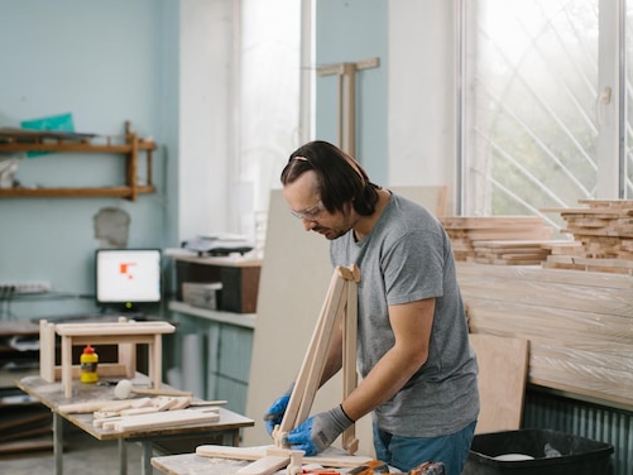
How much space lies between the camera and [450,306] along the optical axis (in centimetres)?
240

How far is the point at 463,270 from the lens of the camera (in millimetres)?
3769

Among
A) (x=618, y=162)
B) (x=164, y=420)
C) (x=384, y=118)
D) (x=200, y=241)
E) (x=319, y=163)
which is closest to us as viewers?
(x=319, y=163)

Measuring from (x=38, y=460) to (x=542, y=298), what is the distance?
3192 mm

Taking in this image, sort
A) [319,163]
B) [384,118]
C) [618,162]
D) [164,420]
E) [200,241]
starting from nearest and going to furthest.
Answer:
[319,163] → [164,420] → [618,162] → [384,118] → [200,241]

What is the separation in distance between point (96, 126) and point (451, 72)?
266cm

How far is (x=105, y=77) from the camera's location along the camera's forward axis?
6250 millimetres

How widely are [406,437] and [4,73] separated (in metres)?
4.32

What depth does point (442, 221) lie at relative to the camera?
3.90m

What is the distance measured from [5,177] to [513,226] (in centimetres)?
329

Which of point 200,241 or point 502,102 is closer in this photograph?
point 502,102

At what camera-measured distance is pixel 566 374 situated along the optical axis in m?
3.37

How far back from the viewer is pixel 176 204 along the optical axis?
6263mm

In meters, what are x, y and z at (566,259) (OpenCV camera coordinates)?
(0.87, 0.08, 3.39)

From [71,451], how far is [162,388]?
2207mm

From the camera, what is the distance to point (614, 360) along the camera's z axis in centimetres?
319

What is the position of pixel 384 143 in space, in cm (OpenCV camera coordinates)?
(32, -44, 452)

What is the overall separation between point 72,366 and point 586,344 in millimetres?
1924

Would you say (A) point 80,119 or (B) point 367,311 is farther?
(A) point 80,119

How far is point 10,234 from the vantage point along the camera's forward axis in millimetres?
5967

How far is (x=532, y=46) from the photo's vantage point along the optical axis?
415cm

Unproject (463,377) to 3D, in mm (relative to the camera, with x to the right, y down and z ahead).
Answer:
(365, 348, 2435)

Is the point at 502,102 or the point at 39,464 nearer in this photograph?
the point at 502,102
